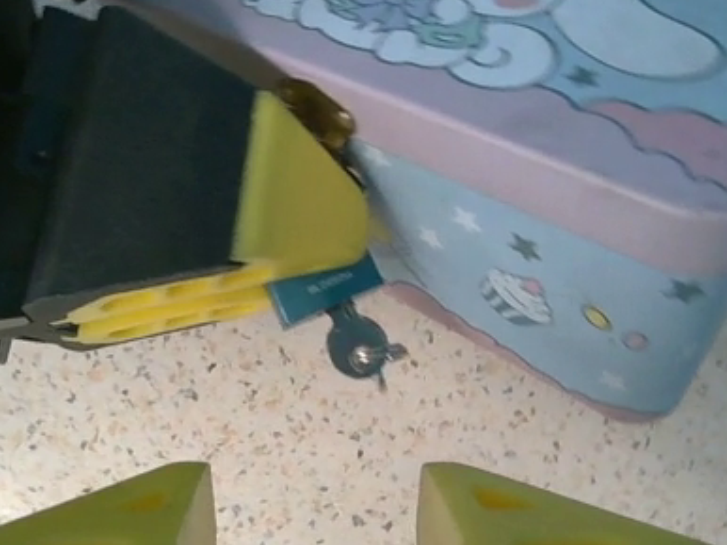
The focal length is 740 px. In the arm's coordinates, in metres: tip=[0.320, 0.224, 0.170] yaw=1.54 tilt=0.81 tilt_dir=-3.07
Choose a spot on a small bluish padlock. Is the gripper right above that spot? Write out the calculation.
Small bluish padlock: pixel (324, 291)
Where the gripper would land: (364, 493)
Error right in the picture ≈ -0.003 m
Error up in the picture ≈ 0.042 m
Picture right, in the arm's axes = (cos(yaw), sin(yaw)) = (cos(1.54), sin(1.54)) = (0.031, 1.000)
Picture up, in the arm's axes = (-sin(yaw), cos(yaw)) = (-1.000, 0.031)
Move = error right × picture right + error up × picture up = -0.003 × (0.031, 1.000) + 0.042 × (-1.000, 0.031) = (-0.042, -0.002) m
Target = tip + move = (0.320, 0.224) + (-0.042, -0.002) = (0.278, 0.222) m
Distance to move = √((-0.042)² + (-0.002)²) = 0.042 m
Lined up (within 0.02 m)? 0.042 ≥ 0.02, so no
